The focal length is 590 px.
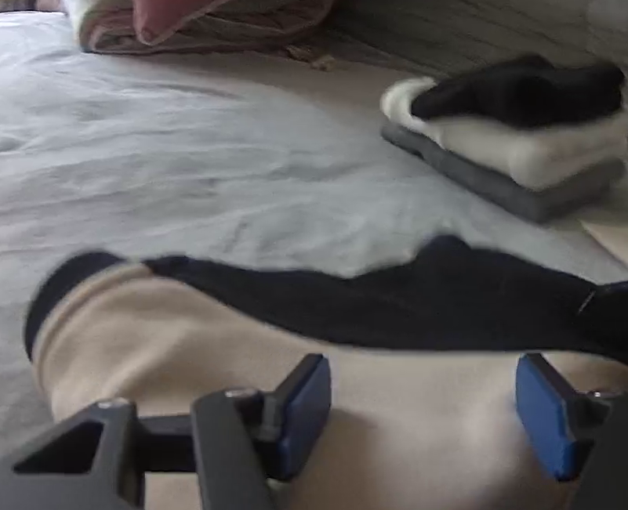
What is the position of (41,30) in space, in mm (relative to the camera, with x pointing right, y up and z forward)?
(-569, 435, 1032)

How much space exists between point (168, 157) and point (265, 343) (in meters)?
0.316

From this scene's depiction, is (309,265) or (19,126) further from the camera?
(19,126)

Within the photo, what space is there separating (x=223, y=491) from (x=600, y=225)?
432 mm

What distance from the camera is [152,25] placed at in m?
0.773

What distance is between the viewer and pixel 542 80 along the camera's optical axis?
1.343 ft

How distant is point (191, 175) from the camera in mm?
435

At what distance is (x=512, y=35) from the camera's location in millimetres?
787

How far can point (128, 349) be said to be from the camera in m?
0.173

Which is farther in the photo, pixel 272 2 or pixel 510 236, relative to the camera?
pixel 272 2

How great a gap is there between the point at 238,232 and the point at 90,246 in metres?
0.093

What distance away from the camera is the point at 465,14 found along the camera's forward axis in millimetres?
850

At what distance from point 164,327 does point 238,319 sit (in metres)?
0.024

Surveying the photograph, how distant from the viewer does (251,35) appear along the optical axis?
3.213ft

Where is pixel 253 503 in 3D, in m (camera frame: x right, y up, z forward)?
(-0.009, -0.032, 0.072)

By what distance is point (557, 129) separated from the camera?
0.431m

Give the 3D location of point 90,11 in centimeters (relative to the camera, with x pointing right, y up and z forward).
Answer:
(-38.7, 39.2, 86.9)

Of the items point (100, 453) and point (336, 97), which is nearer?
point (100, 453)

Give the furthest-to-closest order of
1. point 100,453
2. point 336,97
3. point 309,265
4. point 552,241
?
point 336,97 → point 552,241 → point 309,265 → point 100,453

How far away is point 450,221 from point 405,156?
0.465 ft

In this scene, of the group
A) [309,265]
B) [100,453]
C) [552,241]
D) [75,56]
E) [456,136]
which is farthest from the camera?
[75,56]

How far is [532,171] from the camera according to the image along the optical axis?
1.397ft

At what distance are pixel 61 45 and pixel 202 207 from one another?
71.0cm
